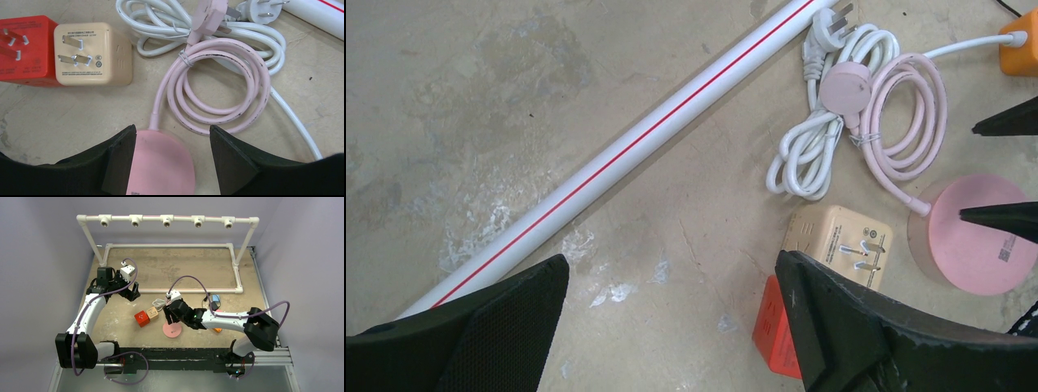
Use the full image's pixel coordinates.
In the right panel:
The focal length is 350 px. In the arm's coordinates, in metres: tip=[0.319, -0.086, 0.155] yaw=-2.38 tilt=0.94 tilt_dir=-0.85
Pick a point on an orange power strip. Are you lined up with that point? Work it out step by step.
Orange power strip: pixel (1019, 42)
Where the gripper would land, going straight down: (675, 244)
Offset right in the image ≈ 0.300 m
Offset up in the image ≈ 0.178 m
Image right, in the arm's axes = (cos(yaw), sin(yaw)) = (cos(-2.38), sin(-2.38)) = (-0.724, -0.690)
Image up, in the arm's axes = (-sin(yaw), cos(yaw)) = (0.690, -0.724)
Move = offset right × image right + offset up × image up = 0.300 × (-0.724, -0.690) + 0.178 × (0.690, -0.724) = (-0.094, -0.336) m
New position = tip + move = (0.319, -0.086) + (-0.094, -0.336) = (0.225, -0.422) m
Distance to move = √((-0.094)² + (-0.336)²) = 0.349 m
Lined up (within 0.02 m)? 0.349 ≥ 0.02, so no
